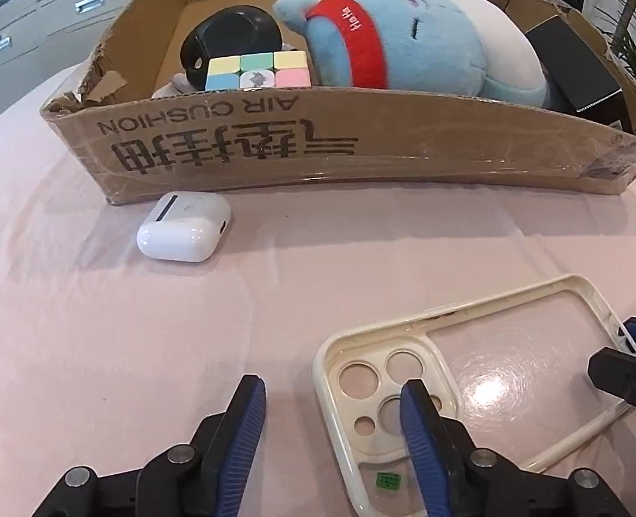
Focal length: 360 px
Input: Report the depth value at the point at (103, 187).
Output: 18.7 centimetres.
Input: Check whether the distance from the camera to the point at (570, 267) exceeds 8 centimetres. (yes/no)
Output: Yes.
Input: Depth reading at the point at (533, 406)?
Output: 11.5 centimetres.
Input: What is the depth value of the point at (187, 311)?
Output: 15.0 centimetres.
Input: Depth of the point at (394, 175) from the viewer?
Output: 20.6 centimetres.
Input: Find the distance between the point at (342, 173) and the camera.
Output: 20.1 centimetres.
